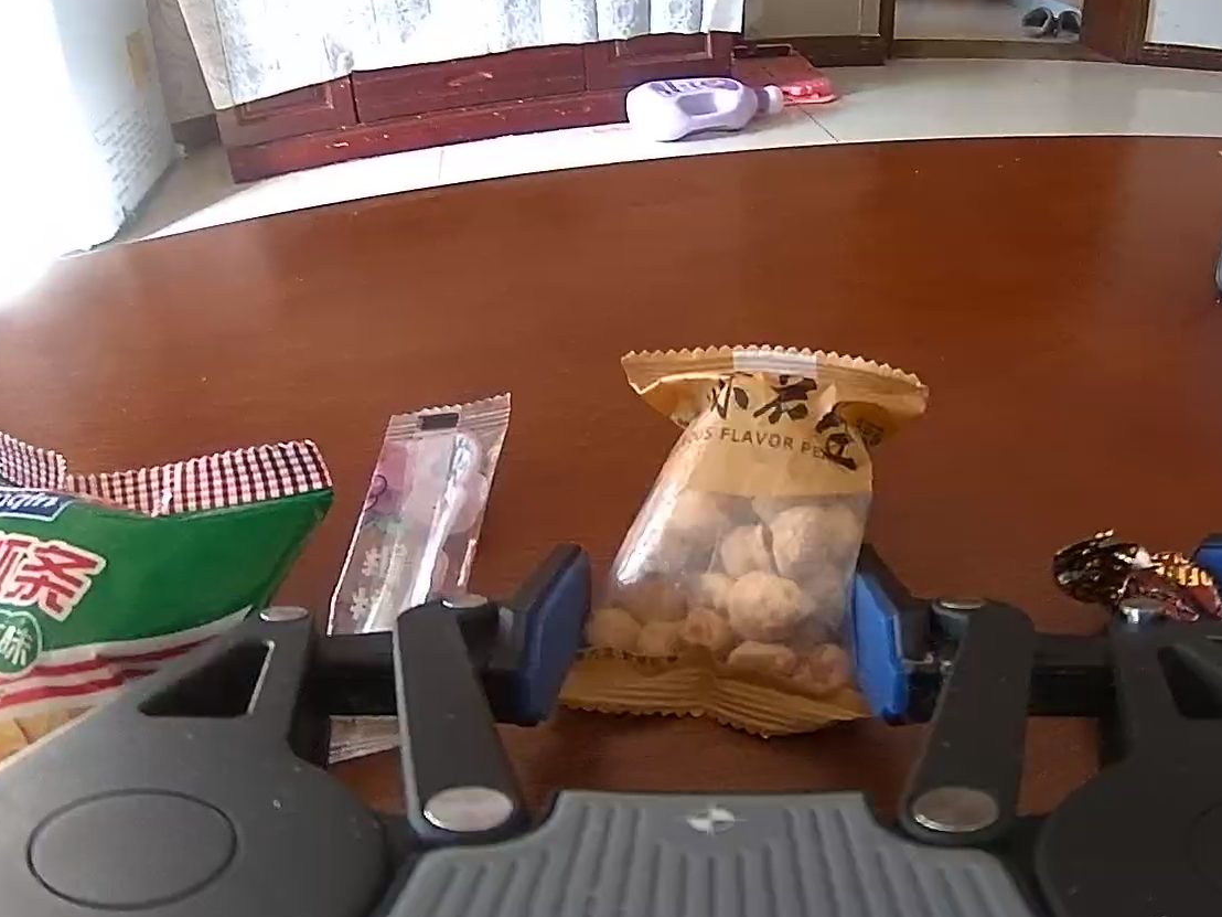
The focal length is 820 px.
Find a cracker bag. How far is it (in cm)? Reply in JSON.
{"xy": [725, 612], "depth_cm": 13.6}
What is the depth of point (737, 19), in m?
1.81
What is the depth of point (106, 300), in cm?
30.7
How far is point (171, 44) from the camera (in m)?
1.87
